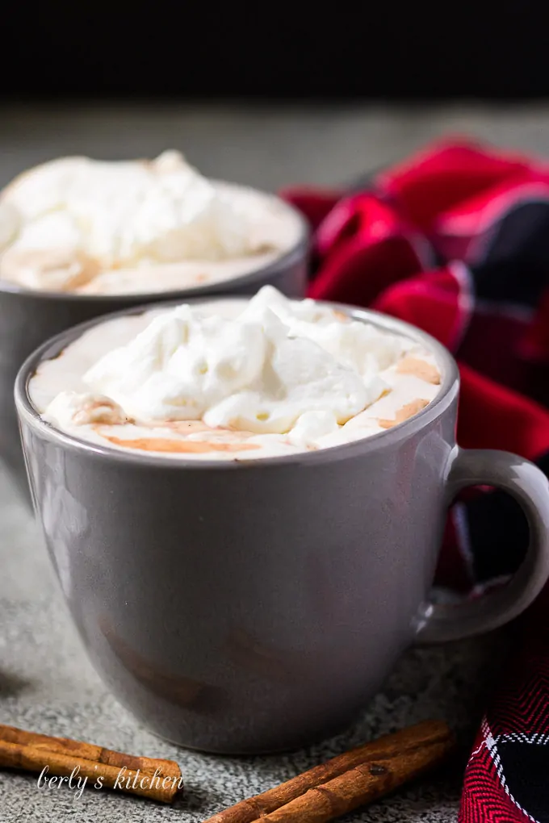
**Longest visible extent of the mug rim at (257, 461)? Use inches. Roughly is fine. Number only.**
4

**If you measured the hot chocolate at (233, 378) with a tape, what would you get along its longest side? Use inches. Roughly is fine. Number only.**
4

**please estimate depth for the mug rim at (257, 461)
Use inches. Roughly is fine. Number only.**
13

